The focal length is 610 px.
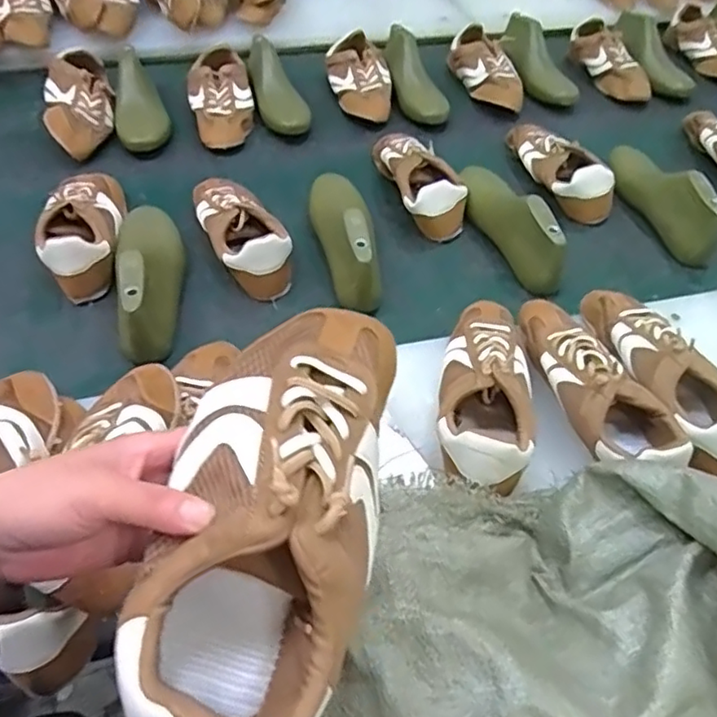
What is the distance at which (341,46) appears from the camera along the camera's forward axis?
119.6cm

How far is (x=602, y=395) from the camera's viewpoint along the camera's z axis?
582 millimetres

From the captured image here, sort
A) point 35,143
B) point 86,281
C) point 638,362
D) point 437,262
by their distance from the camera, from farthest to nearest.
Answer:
point 35,143 > point 437,262 > point 86,281 > point 638,362

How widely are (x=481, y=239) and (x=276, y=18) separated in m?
0.740

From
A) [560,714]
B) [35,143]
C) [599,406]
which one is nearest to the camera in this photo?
[560,714]

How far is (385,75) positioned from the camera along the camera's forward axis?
116.1cm

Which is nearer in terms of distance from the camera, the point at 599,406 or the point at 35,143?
the point at 599,406

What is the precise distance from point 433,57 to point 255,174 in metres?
0.573

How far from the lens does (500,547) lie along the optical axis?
45.7 cm

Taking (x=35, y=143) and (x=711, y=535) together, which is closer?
(x=711, y=535)

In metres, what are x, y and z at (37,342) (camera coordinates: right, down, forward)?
(-0.388, -0.019, 0.741)

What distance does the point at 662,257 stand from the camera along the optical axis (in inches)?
35.12

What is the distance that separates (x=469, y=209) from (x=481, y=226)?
3.5 cm

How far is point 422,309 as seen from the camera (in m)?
0.810

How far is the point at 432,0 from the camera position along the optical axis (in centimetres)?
134.4

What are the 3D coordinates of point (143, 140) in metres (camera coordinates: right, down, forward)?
(-0.346, -0.351, 0.988)

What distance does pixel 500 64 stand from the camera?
118.2cm

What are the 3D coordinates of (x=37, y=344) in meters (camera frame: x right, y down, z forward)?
(-0.388, -0.017, 0.740)

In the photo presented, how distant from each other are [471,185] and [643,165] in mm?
292

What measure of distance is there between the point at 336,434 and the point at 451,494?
0.203m

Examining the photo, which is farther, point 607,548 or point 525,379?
point 525,379

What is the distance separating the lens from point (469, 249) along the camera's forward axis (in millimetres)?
900

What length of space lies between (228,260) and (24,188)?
1.310 feet
